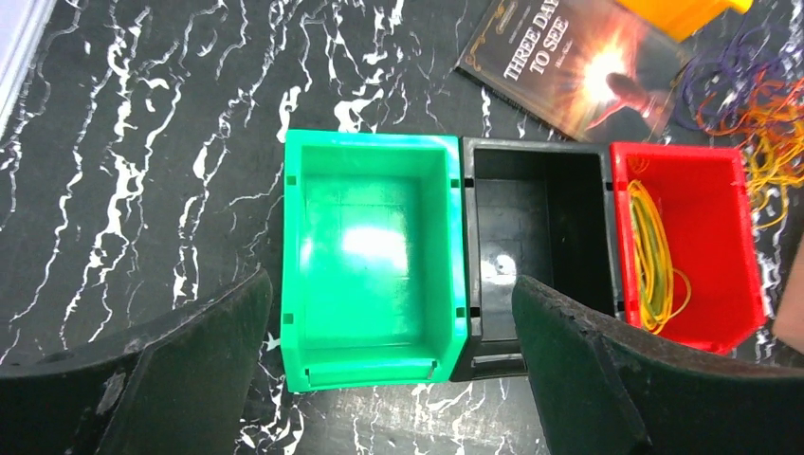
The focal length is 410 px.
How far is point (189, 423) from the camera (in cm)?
9.2
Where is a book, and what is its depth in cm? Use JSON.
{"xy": [568, 56], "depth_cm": 39.6}
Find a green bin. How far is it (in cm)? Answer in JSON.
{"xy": [373, 329], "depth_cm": 34.0}
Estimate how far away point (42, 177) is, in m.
0.317
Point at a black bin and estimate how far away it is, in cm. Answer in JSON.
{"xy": [539, 227], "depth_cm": 37.5}
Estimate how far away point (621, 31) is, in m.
0.403
